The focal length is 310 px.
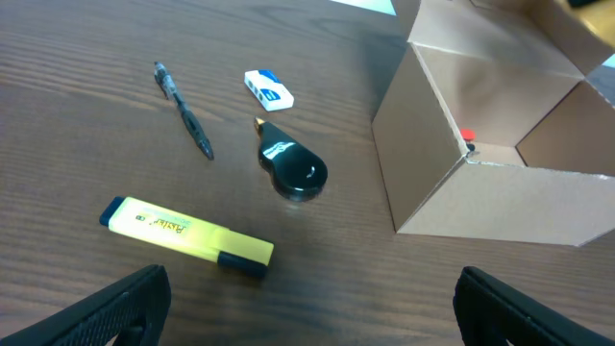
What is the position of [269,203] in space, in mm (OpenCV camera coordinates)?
(-33, 24, 254)

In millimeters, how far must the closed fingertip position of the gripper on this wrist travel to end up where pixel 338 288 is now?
137

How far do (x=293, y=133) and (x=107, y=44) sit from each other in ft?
0.74

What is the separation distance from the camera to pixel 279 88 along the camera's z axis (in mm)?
324

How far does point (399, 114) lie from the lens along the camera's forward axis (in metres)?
0.28

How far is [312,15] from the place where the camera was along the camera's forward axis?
0.49 metres

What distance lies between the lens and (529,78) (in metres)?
0.30

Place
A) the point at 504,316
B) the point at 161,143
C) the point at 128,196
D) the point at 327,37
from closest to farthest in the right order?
1. the point at 504,316
2. the point at 128,196
3. the point at 161,143
4. the point at 327,37

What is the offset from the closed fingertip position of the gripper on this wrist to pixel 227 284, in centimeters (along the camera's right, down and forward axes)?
(-5.4, 4.0, 11.2)

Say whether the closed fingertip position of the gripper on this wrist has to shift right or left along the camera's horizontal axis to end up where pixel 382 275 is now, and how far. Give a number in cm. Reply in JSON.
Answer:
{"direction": "right", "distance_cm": 5.6}

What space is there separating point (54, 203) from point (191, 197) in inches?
3.55

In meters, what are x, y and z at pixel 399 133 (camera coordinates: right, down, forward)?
(0.079, -0.036, 0.277)

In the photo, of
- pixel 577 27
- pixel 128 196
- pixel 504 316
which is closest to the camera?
pixel 504 316

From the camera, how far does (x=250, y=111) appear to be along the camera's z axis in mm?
317

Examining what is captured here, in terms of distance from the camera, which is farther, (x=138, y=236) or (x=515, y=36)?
(x=515, y=36)

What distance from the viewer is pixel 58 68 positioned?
295mm

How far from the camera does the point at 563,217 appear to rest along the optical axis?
24.8 cm

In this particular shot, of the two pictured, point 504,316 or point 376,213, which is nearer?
point 504,316

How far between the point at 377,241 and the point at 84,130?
0.26 m

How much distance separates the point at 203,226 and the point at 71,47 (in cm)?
26.1

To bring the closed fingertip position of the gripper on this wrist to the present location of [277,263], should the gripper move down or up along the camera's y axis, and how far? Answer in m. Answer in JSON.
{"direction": "down", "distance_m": 0.031}

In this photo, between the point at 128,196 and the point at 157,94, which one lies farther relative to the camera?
the point at 157,94

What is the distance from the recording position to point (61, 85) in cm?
28.3

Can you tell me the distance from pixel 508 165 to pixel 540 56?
198 mm

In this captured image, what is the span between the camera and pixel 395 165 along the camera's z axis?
27.7cm

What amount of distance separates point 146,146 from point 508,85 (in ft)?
1.13

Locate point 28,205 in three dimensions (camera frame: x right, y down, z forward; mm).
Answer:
(-192, 21, 210)
